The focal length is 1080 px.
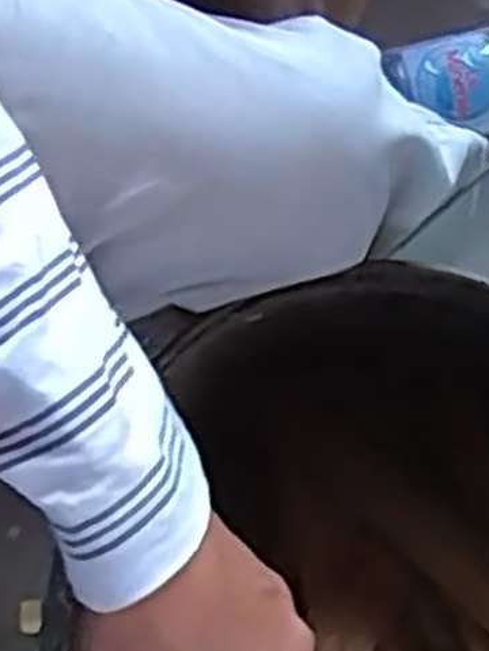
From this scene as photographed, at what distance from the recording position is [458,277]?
515 millimetres

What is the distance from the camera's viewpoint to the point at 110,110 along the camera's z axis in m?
0.404

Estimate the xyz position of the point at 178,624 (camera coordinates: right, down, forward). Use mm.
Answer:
(-21, 96, 365)

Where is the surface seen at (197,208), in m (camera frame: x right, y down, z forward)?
(-0.019, -0.048, 0.435)

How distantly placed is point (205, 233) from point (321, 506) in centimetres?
31.5

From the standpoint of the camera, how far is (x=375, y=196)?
18.24 inches

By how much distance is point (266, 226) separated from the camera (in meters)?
0.456

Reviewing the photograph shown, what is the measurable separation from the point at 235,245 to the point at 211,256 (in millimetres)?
12

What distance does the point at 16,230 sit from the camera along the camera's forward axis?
1.179 feet

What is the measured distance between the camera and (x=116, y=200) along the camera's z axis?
0.411 metres

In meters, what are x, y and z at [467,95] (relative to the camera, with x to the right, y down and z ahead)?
(0.181, -0.186, 0.849)

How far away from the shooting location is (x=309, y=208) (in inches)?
17.85

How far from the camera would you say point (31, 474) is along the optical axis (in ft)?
1.168

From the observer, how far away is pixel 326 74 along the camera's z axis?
1.423ft
